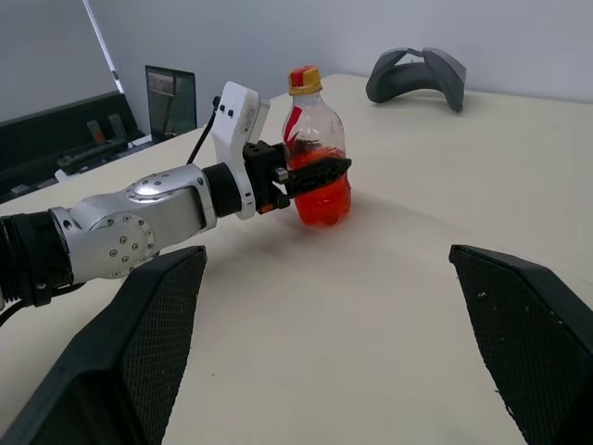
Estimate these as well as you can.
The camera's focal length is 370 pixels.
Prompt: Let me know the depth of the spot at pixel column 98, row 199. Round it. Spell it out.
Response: twenty-eight centimetres

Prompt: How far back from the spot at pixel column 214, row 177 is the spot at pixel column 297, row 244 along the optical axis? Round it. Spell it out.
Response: six centimetres

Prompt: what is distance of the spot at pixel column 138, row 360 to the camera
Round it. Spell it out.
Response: six centimetres

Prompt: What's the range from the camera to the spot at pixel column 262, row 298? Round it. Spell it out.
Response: thirty-three centimetres

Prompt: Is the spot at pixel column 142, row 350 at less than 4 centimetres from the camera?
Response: no

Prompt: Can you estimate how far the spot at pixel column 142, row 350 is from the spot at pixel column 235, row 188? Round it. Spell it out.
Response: twenty-seven centimetres

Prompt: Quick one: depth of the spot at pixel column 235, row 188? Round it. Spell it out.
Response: thirty-three centimetres

